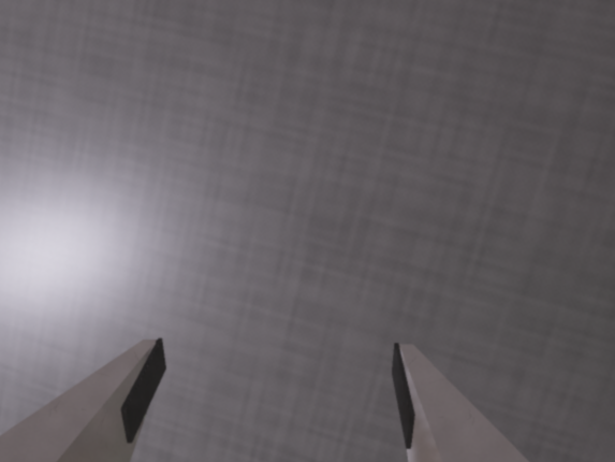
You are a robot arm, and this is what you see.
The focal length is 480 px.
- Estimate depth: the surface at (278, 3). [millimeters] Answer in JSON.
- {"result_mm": 216}
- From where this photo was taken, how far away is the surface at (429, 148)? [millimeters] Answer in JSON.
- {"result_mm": 212}
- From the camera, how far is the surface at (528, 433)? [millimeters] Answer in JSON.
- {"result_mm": 221}
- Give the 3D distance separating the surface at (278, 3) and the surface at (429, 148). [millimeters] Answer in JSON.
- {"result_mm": 95}
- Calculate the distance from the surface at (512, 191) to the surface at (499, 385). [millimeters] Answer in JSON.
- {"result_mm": 90}
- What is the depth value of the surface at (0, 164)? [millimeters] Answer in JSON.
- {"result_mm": 251}
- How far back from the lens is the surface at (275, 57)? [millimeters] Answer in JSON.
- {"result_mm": 219}
